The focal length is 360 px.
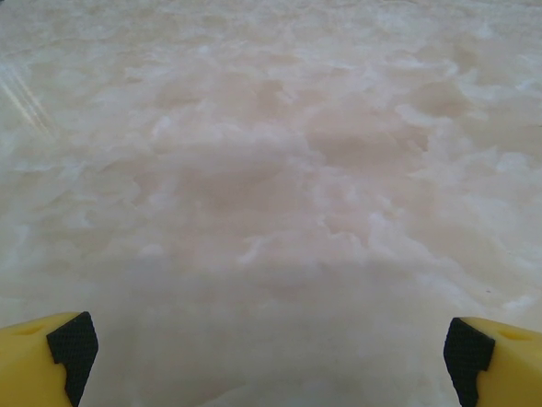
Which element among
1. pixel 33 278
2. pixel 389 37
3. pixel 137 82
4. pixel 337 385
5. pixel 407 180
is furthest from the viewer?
pixel 389 37

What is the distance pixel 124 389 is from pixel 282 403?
0.06 m

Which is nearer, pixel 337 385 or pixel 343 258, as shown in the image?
pixel 337 385

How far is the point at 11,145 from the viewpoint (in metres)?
0.22

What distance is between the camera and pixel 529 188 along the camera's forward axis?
19.2 cm

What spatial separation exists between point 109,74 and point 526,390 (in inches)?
11.18

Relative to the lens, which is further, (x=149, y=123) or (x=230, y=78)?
(x=230, y=78)

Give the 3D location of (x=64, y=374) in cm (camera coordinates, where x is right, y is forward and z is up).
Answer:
(-4.8, 8.2, -3.9)

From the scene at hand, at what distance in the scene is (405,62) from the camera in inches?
10.26

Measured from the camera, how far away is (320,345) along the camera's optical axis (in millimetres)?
147

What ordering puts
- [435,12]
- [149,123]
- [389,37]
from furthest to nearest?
1. [435,12]
2. [389,37]
3. [149,123]

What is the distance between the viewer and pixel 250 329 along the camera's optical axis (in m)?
0.15

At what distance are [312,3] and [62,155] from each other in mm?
241

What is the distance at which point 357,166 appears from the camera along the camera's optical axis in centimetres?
20.3

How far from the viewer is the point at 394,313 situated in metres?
0.15

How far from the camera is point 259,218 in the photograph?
18.3 cm

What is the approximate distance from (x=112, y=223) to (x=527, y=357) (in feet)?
0.57

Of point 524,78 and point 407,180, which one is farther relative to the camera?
point 524,78

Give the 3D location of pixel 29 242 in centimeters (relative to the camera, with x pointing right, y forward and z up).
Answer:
(-12.0, 17.7, -1.9)

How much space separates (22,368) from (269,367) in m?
0.09

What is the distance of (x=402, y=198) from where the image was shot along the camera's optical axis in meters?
0.19

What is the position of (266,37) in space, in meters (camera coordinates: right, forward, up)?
(-0.004, 0.284, 0.131)

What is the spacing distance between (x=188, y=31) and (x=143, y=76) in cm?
6.5
